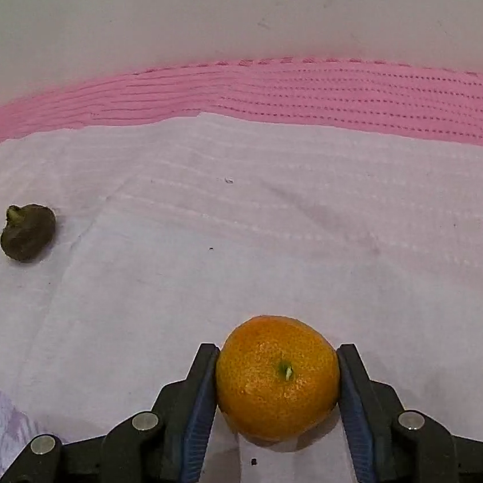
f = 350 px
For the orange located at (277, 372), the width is 3.7 centimetres.
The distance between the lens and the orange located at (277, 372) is 9.7 centimetres.
